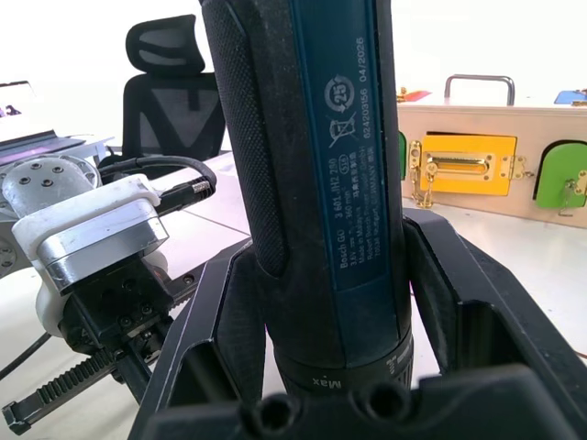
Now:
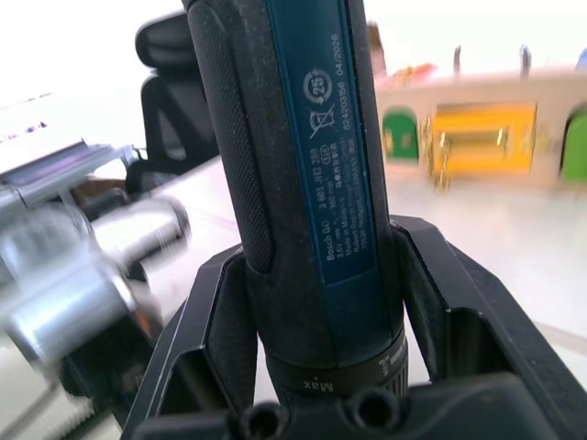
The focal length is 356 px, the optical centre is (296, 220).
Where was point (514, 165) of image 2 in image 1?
[493, 190]
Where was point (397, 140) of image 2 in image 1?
hidden
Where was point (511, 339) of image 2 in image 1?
on the gripper
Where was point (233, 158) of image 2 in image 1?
on the gripper
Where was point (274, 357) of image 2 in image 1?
on the gripper
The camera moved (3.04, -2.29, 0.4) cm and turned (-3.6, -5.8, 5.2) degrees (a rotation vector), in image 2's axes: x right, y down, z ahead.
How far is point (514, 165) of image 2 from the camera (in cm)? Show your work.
Same point in image 1: (493, 190)
Lens distortion: small
Corrected for the turn = (493, 190) rotated by (3.6, 5.8, -5.2) degrees = (540, 144)
Shift in x = 540 - 514 = 26 px
Pixels from centre = 540 - 296 = 244 px
Depth = (focal length · move right - pixels from centre · move ahead) / shift = (356 · 3.04 - 244 · 0.4) / 26 = (1082.24 - 97.6) / 26 = 984.64 / 26 = 37.9 cm
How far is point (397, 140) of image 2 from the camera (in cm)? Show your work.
Same point in image 1: hidden, so can't triangulate
Depth by eye ≈ 45.2 cm
